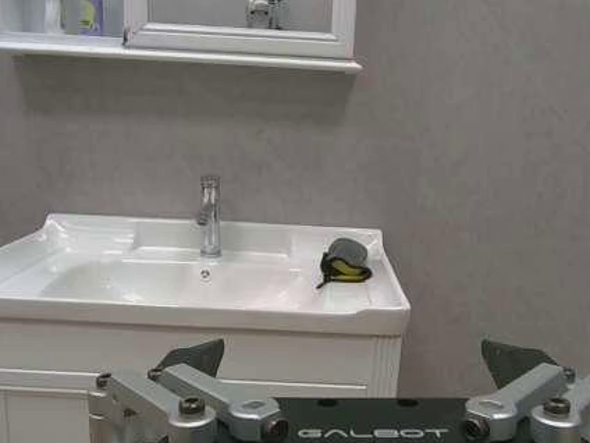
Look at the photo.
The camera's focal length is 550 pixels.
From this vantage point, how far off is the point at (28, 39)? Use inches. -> Maybe 46.5 in.
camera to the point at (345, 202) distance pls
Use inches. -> Roughly 52.3 in from the viewpoint.
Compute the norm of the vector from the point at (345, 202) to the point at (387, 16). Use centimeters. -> Roughly 44.5 cm in a straight line.
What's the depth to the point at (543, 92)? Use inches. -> It's roughly 49.4 in from the lens.
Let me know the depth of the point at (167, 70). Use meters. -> It's about 1.280 m away.
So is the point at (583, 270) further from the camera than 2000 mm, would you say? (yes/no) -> no
